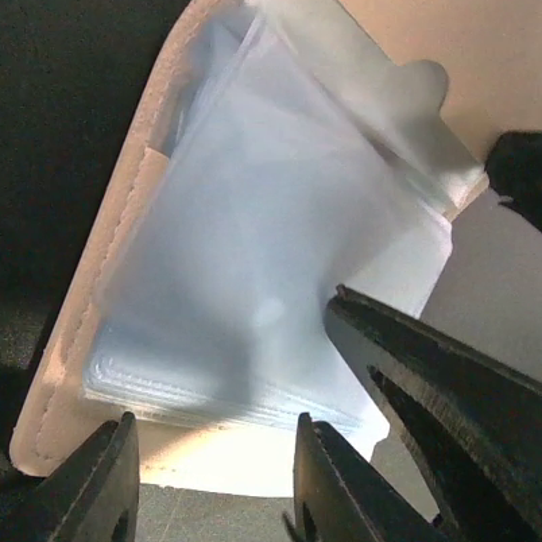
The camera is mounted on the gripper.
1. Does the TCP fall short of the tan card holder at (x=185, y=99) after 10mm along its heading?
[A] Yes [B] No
[A]
